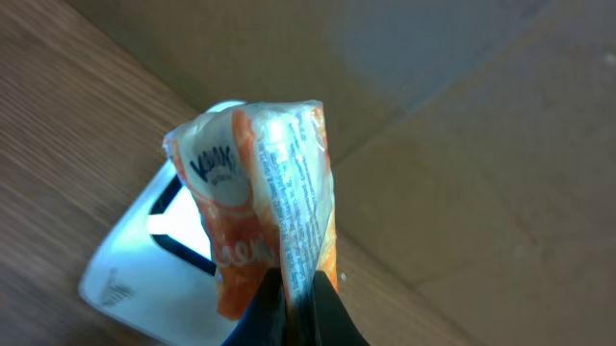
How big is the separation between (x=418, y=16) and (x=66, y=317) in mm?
246

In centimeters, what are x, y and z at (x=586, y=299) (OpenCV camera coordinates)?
(21.5, 9.8, 23.7)

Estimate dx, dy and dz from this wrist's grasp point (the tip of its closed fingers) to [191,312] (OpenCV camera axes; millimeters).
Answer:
(-54, 33, 54)

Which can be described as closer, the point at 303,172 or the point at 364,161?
the point at 303,172

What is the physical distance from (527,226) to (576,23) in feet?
0.441

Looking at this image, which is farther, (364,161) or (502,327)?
(502,327)

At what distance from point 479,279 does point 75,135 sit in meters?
0.333

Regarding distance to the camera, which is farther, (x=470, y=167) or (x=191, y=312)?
(x=470, y=167)

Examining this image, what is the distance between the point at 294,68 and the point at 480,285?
0.244m

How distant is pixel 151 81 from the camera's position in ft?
0.857

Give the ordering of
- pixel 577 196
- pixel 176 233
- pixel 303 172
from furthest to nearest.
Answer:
pixel 577 196, pixel 176 233, pixel 303 172

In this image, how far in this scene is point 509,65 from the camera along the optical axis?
166mm

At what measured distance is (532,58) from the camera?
15.9 cm

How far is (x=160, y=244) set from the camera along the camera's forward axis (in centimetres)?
14.2

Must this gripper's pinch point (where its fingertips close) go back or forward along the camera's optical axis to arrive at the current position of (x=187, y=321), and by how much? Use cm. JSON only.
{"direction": "forward", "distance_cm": 5.7}

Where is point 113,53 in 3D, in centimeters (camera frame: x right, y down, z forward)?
(-15.8, -9.7, 25.5)

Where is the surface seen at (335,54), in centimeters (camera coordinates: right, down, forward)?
(1.9, -7.6, 20.2)

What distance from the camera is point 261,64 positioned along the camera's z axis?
230 millimetres

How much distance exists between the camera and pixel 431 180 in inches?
8.98

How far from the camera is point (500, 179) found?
0.206m

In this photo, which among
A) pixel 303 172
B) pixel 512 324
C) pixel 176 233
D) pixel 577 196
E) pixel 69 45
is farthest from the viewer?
pixel 512 324

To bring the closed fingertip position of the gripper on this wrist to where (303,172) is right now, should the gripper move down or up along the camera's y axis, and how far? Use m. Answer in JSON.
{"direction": "up", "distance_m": 0.035}

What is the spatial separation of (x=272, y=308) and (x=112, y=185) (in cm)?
18.3

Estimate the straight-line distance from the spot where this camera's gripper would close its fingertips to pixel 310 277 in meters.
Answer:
0.015

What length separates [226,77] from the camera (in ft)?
0.820

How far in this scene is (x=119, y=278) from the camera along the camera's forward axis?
0.143 meters

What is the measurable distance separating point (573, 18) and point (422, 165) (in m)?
0.112
